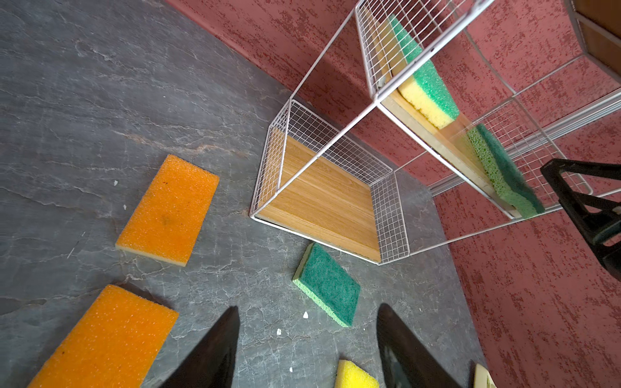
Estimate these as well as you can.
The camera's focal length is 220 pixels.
Input: checking depth order, the orange sponge located at <162, 228> or the rectangular green sponge located at <320, 278> nearer the camera?
Output: the orange sponge
Input: What's your best estimate of how long the orange sponge located at <162, 228> is?
Output: 116 millimetres
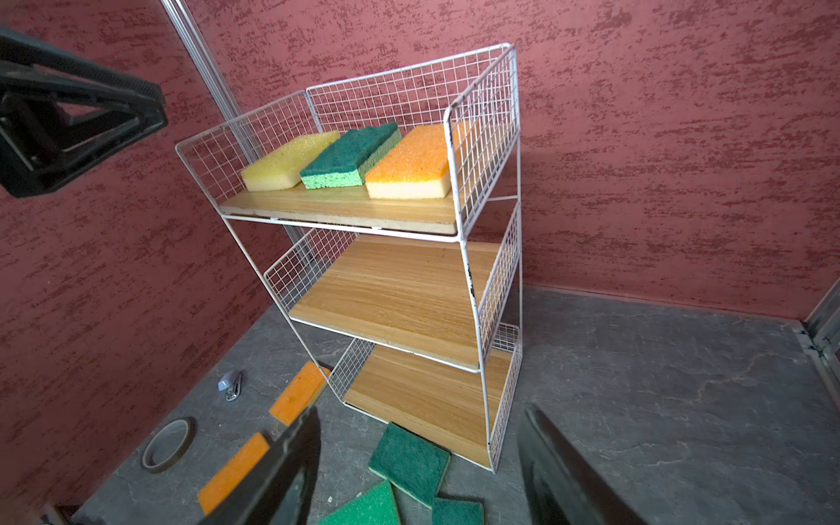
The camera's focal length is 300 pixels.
Input: checking depth order, the dark green sponge located at <407, 460> or the yellow sponge located at <275, 172> nearer the camera?
Output: the yellow sponge
Input: What's your best estimate of how long the dark green sponge located at <407, 460> is?
Output: 114 millimetres
